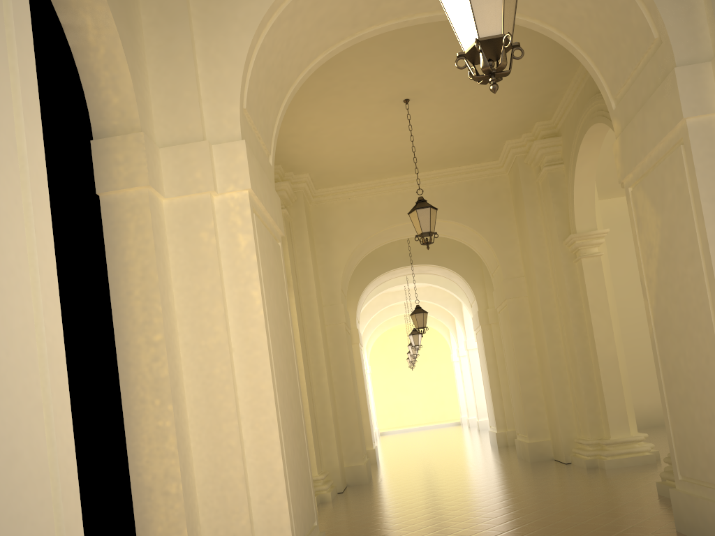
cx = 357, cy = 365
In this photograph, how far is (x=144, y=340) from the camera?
471 centimetres

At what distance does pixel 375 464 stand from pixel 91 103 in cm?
1387

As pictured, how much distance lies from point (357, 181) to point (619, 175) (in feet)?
26.1

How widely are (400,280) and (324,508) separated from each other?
14124mm

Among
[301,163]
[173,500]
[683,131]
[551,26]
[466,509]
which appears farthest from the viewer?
[301,163]

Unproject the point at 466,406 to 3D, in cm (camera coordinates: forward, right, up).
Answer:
(3048, 545, -205)

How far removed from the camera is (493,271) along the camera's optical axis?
1433cm

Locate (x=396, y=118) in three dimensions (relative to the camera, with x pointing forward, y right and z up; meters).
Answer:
(10.77, 0.68, 4.34)

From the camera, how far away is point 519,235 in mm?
13254

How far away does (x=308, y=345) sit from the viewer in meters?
12.6

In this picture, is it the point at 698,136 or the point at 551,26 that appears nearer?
the point at 698,136

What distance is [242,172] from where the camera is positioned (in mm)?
5117

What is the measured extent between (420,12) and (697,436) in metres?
5.01

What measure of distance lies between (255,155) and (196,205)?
3.24 ft

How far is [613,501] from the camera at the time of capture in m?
7.92

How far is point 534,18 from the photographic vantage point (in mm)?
6338

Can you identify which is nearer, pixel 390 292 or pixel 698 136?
pixel 698 136

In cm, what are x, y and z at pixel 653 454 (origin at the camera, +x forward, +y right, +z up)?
(1065, 515, -155)

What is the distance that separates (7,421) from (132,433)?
319 cm

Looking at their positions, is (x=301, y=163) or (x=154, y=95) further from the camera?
(x=301, y=163)

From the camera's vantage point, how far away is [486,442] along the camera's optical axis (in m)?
20.0

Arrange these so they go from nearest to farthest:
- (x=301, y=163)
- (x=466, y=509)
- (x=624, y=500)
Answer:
(x=624, y=500) < (x=466, y=509) < (x=301, y=163)

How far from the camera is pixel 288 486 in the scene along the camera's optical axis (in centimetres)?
511
